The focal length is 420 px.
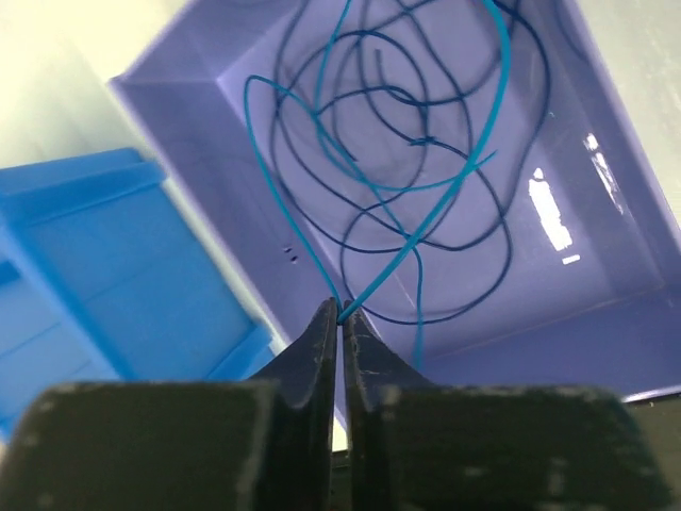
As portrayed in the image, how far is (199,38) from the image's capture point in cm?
18.9

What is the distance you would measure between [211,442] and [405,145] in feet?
0.693

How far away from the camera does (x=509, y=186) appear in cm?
21.5

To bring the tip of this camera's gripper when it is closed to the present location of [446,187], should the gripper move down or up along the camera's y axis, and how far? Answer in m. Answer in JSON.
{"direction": "up", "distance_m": 0.056}

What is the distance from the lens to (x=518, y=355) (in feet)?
0.750

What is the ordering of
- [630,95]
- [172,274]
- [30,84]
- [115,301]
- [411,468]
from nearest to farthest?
[411,468]
[630,95]
[115,301]
[172,274]
[30,84]

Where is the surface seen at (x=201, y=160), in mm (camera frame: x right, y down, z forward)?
(-72, -50, 209)

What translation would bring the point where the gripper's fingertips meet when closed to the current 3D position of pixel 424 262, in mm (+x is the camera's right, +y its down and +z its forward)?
(49, -16, 97)

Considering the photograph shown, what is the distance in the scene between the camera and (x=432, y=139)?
21.7cm

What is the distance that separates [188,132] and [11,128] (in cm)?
21.1

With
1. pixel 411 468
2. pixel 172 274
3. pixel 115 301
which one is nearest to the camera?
pixel 411 468

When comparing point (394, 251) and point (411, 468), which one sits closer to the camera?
point (411, 468)

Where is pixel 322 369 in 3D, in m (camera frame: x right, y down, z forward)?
(-0.004, 0.023, 0.085)

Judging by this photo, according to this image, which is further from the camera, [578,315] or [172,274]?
[172,274]

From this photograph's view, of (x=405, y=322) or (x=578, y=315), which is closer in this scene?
(x=578, y=315)

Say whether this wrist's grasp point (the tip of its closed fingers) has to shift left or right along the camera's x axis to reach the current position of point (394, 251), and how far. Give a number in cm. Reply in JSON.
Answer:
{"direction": "right", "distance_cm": 3.2}

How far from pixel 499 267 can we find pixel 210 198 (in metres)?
0.160

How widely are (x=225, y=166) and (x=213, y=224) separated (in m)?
0.041

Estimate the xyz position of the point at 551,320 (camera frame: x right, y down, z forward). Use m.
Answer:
(0.118, 0.035, 0.235)

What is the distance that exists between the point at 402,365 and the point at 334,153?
0.174 meters

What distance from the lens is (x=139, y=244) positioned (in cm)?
25.4

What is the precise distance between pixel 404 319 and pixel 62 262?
194mm

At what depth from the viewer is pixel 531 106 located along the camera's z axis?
0.648ft

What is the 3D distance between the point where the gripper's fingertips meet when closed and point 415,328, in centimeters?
12.9

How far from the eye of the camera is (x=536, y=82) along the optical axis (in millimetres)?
193

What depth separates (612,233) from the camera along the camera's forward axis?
0.208 meters

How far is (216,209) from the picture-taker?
0.667 feet
